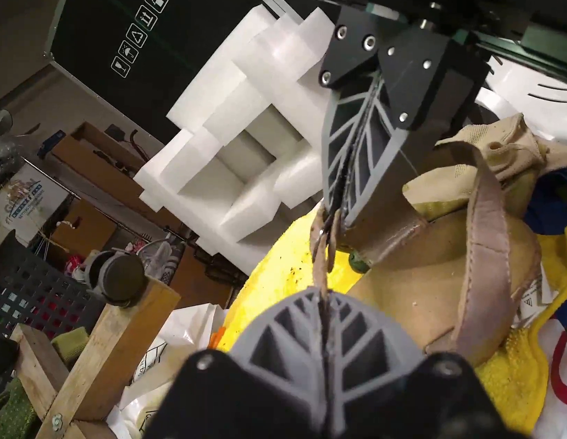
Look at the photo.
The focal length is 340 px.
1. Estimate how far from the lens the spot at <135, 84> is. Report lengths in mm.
About 1298 mm.
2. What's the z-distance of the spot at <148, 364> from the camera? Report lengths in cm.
About 36.8 cm.
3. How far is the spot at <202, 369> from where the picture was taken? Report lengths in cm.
About 8.0 cm.
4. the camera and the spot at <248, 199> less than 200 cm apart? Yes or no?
Yes.
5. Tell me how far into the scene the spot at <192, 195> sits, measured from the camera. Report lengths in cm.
About 116.2 cm.
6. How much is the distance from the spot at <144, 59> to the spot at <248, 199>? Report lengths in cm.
About 64.7 cm.
